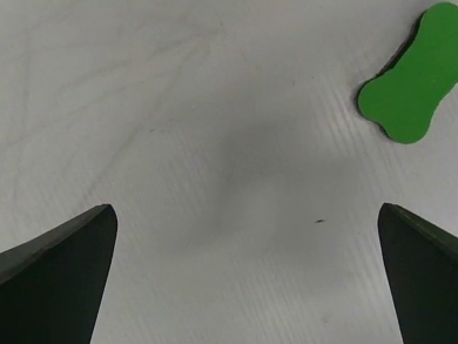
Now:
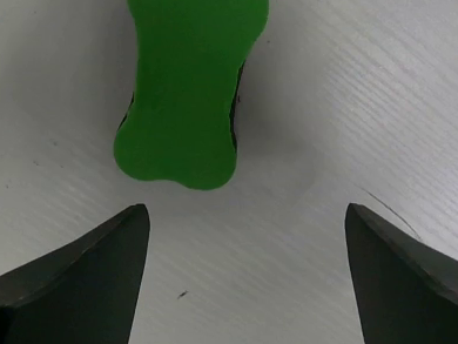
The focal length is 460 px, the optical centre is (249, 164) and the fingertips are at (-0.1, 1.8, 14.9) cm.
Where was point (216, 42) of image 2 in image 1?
[454, 61]
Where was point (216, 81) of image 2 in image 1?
[442, 81]
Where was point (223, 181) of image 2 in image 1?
[412, 141]
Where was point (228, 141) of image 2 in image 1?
[428, 118]
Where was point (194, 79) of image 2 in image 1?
[430, 74]
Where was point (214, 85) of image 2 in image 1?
[439, 82]
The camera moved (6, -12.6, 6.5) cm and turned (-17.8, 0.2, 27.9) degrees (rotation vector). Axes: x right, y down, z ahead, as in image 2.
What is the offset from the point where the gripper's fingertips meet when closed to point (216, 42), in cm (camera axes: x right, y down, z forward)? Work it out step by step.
Match in image 1: (454, 61)
Lens distortion: small
Without the rotation = (454, 61) rotated by (17.8, -0.2, -27.9) degrees = (364, -205)
Shift in y = -205 - 42 = -247 px
Pixels from centre = -205 - 164 = -369 px
Depth = (focal length * move down - pixels from centre * move ahead) / shift = (460 * (-12.6) - (-369) * 6.5) / (-247) = (-5796 - (-2398.5)) / (-247) = -3397.5 / (-247) = 13.8 cm
Right of the camera = (x - centre x) * depth / focal length = (216 - 249) * 13.8 / 460 = -1.0 cm
Down from the camera = (y - centre y) * depth / focal length = (42 - 164) * 13.8 / 460 = -3.7 cm
Offset = (right, down, depth) - fingertips = (-1.0, -3.7, 13.8) - (-0.1, 1.8, 14.9) = (-0.9, -5.5, -1.1) cm
Between the fingers? no
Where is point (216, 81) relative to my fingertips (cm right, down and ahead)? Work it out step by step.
Match in image 1: (442, 81)
Lens distortion: small
Without the rotation = (442, 81) rotated by (17.8, -0.2, -27.9) degrees = (361, -173)
Shift in y = -173 - 81 = -254 px
Pixels from centre = -173 - 164 = -337 px
Depth = (focal length * move down - pixels from centre * move ahead) / shift = (460 * (-12.6) - (-337) * 6.5) / (-254) = (-5796 - (-2190.5)) / (-254) = -3605.5 / (-254) = 14.2 cm
Right of the camera = (x - centre x) * depth / focal length = (216 - 249) * 14.2 / 460 = -1.0 cm
Down from the camera = (y - centre y) * depth / focal length = (81 - 164) * 14.2 / 460 = -2.6 cm
Offset = (right, down, depth) - fingertips = (-1.0, -2.6, 14.2) - (-0.1, 1.8, 14.9) = (-0.9, -4.4, -0.7) cm
Between the fingers? no
